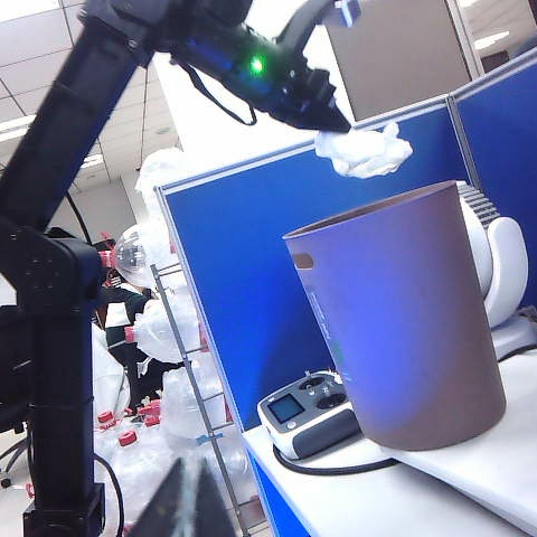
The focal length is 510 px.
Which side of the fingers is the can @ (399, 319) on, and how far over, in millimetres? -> Right by 163 millimetres
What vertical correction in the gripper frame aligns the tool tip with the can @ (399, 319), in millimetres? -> Down by 229 millimetres
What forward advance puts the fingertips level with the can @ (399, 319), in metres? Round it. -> About 0.35 metres
